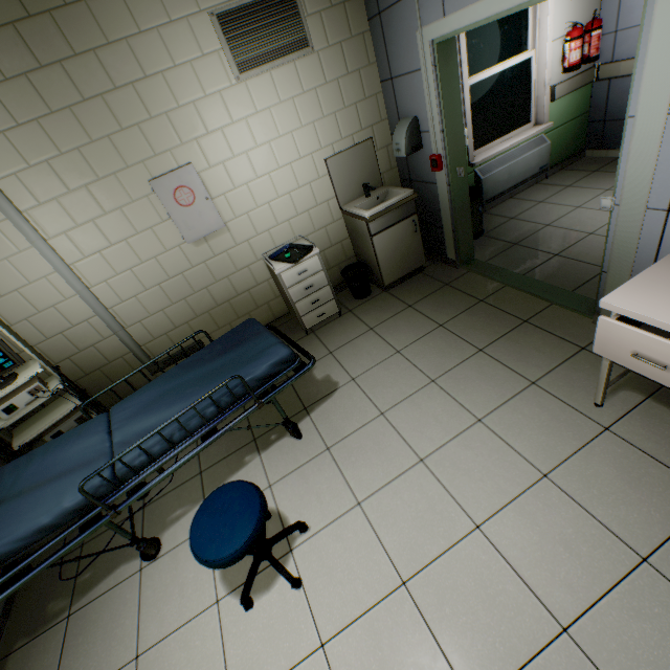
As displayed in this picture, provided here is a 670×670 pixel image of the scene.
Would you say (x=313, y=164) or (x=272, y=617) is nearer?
(x=272, y=617)

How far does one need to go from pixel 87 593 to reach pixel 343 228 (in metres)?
3.91

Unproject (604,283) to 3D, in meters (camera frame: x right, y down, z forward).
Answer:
(1.95, -0.37, 2.42)

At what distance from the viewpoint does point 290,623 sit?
179 cm

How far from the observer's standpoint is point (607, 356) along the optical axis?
1734 millimetres

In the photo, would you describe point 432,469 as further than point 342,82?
No

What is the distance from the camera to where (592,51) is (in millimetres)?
4121

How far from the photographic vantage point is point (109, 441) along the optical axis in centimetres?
216

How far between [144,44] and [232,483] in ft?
10.8

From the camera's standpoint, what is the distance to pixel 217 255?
352 centimetres

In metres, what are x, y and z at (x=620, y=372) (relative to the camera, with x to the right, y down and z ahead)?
(1.94, 0.25, 2.28)

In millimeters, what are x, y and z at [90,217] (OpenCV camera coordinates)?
(-2143, -1033, 2938)

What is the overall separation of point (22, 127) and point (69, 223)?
2.33 ft

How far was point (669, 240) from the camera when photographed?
6.40 ft

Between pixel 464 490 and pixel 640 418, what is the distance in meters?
1.14

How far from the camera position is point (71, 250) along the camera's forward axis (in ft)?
9.80

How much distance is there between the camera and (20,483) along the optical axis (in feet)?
6.63

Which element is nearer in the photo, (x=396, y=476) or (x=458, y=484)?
(x=458, y=484)

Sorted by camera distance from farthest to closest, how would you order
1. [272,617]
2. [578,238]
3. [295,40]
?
[578,238], [295,40], [272,617]

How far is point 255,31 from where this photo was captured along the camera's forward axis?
2842 mm

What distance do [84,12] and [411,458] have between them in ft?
12.9

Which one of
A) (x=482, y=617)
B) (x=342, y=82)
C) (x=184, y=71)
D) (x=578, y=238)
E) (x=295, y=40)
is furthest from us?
(x=578, y=238)

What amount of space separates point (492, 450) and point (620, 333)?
0.99m
